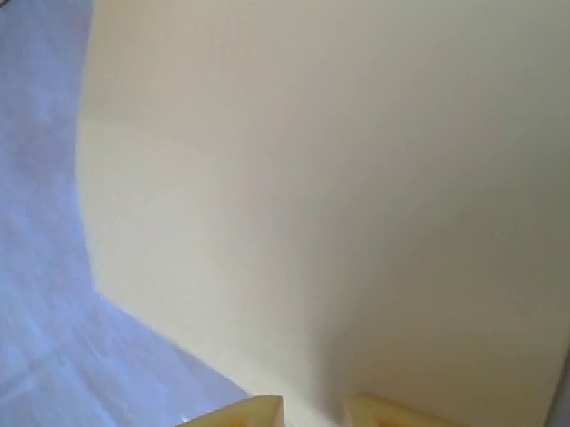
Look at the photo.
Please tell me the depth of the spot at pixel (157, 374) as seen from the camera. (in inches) Roughly 5.5 in
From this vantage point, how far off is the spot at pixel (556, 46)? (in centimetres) Roughly 5.5 cm
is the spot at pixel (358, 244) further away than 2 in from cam Yes
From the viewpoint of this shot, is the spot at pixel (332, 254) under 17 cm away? Yes
